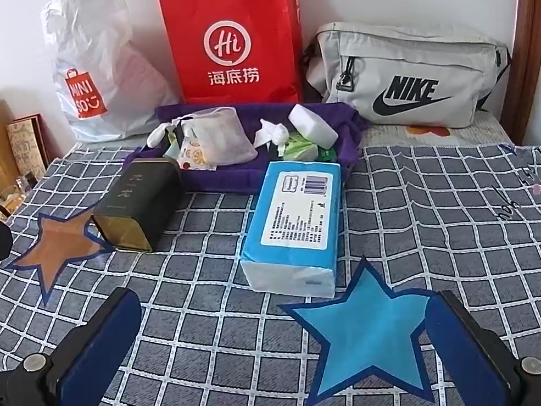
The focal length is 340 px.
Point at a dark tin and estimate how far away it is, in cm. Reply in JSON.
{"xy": [140, 205], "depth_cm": 37.8}
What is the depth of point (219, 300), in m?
0.339
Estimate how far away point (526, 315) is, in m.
0.274
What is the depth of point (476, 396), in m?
0.068
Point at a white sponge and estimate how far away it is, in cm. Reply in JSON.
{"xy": [313, 123], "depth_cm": 48.1}
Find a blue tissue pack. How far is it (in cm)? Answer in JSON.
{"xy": [296, 227], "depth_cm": 33.6}
